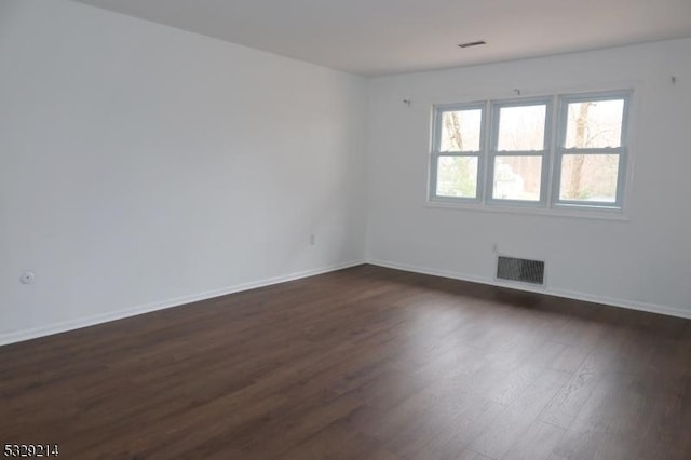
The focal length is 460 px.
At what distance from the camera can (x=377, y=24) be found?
11.9 ft

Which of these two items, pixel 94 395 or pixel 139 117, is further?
pixel 139 117

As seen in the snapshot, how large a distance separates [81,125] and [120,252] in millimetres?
1019

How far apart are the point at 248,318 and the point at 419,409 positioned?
1.90 meters

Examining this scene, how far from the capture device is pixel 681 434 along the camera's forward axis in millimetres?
2266

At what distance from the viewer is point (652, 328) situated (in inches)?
149

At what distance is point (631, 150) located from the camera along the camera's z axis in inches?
167

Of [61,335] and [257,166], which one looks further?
[257,166]

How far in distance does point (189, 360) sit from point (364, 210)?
3621 mm

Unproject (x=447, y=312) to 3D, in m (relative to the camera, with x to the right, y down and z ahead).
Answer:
(0.93, 0.75, 4.14)

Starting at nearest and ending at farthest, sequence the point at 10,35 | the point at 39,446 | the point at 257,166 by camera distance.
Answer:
the point at 39,446 → the point at 10,35 → the point at 257,166

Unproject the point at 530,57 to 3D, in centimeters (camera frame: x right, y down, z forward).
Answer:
(192, -178, 472)

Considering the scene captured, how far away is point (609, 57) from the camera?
431 centimetres

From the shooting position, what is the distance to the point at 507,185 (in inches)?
202

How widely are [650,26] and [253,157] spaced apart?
3.63 meters

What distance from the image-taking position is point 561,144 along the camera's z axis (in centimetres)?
471

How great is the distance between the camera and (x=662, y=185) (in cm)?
412

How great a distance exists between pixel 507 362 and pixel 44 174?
3.51 metres

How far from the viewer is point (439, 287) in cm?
502

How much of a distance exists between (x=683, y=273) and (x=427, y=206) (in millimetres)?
2649

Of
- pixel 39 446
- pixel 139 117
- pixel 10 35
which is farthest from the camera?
pixel 139 117

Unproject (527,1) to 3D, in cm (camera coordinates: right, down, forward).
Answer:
(123, -154, 308)

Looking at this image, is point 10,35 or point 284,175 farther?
point 284,175
